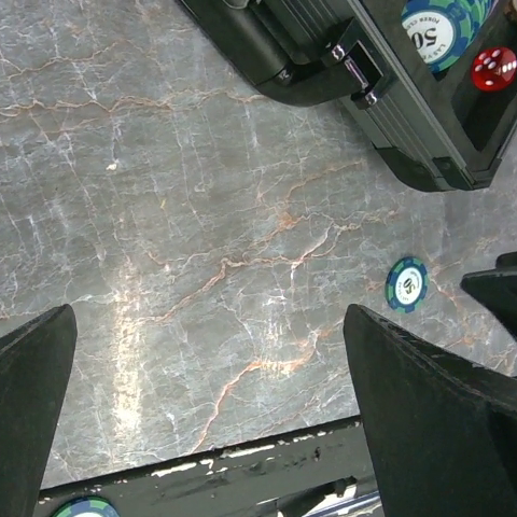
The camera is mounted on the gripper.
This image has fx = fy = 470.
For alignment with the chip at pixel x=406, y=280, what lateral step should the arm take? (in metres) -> right: 0.137 metres
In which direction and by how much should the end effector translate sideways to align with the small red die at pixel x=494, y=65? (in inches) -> right: 6.3 inches
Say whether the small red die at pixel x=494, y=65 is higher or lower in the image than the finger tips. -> higher
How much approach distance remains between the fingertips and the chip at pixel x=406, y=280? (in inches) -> 4.5 inches
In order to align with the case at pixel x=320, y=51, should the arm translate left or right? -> right
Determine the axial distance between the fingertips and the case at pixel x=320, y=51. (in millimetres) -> 126 millimetres
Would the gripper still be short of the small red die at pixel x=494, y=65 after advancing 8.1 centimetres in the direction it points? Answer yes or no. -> yes
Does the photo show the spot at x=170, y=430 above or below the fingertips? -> below
